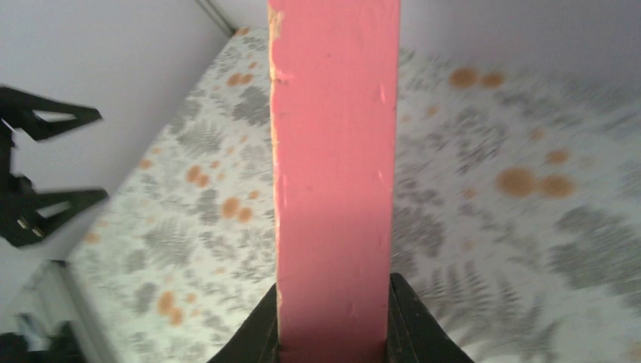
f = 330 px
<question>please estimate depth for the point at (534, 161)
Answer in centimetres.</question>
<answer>38.5</answer>
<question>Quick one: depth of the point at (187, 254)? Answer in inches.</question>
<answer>22.9</answer>
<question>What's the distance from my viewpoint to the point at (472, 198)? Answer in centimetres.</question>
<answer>40.0</answer>
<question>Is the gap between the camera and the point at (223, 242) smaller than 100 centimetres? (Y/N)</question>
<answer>Y</answer>
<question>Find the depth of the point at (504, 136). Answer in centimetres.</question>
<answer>41.4</answer>
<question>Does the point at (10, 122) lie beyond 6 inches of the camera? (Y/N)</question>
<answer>Y</answer>
